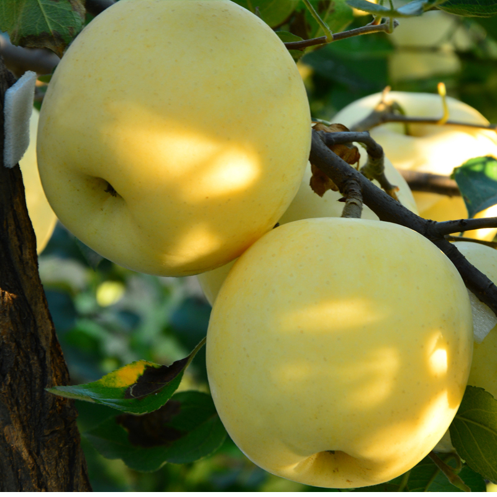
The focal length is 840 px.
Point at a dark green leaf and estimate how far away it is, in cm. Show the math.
Location: (132, 386)
Edge pixels: (50, 391), (181, 376)
Size in pixels = sqrt((181 - 50)^2 + (391 - 376)^2) = 132 px
Physical size: about 4.5 cm
Depth = focal length * physical size / size in pixels = 840 * 4.5 / 132 = 28.6 cm
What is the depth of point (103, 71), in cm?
25.4
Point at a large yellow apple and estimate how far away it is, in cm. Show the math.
Location: (338, 350)
Edge pixels: (273, 473), (407, 228)
Size in pixels = sqrt((407 - 273)^2 + (473 - 228)^2) = 279 px
Physical size: about 8.6 cm
Depth = focal length * physical size / size in pixels = 840 * 8.6 / 279 = 25.9 cm
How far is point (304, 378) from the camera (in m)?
0.25
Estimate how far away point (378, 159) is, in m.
0.34
